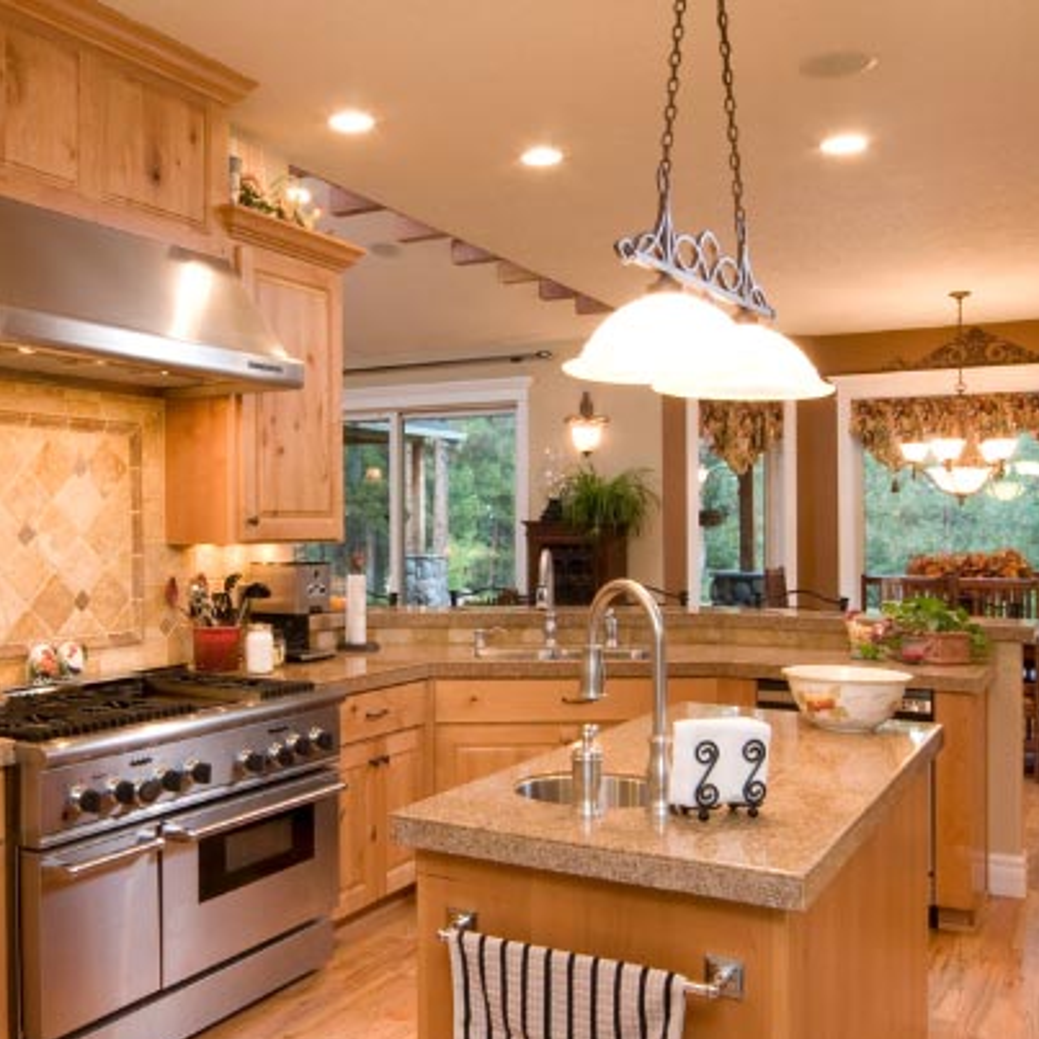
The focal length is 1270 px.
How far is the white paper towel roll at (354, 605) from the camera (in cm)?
482.0
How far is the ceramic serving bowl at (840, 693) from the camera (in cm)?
283.4
